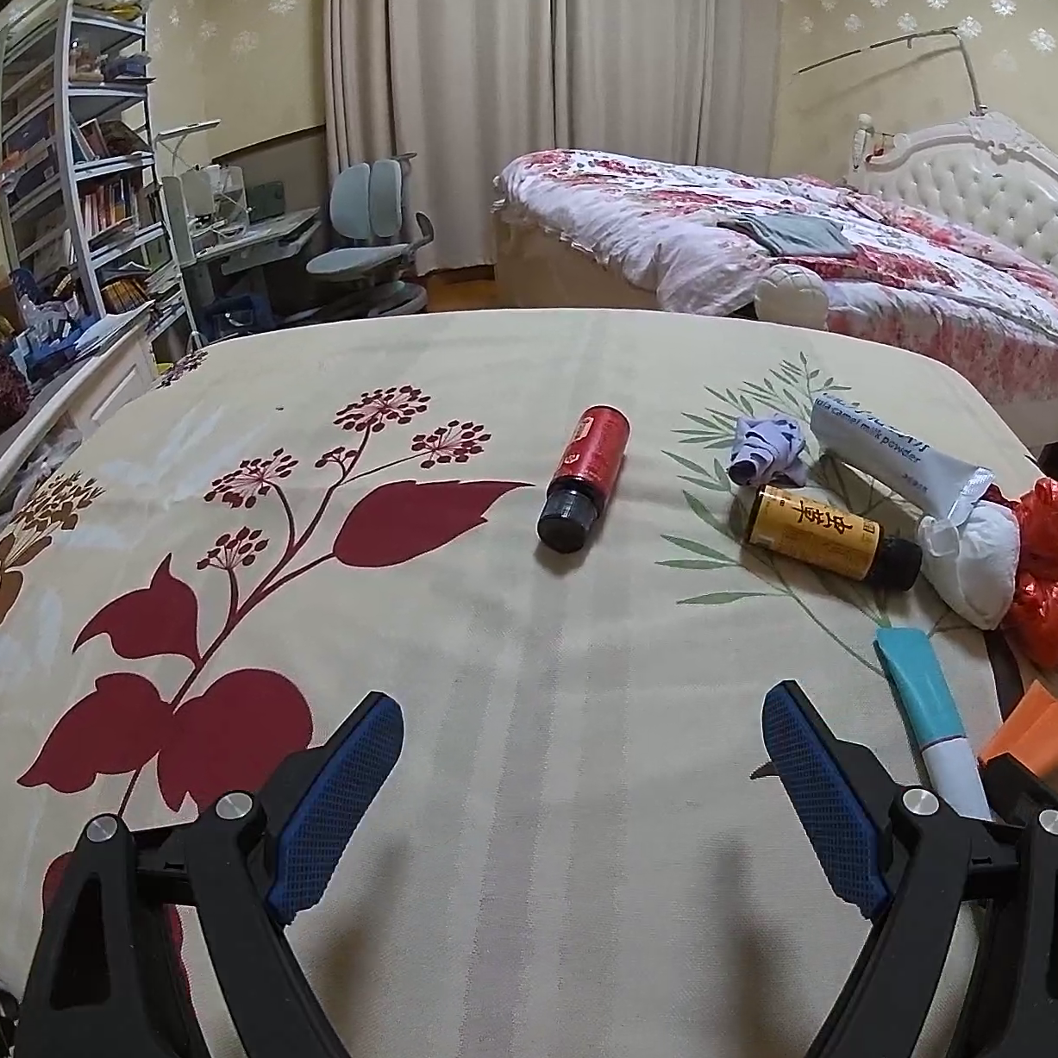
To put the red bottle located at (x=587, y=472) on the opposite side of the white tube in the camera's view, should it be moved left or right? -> right
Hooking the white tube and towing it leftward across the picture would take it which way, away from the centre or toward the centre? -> toward the centre
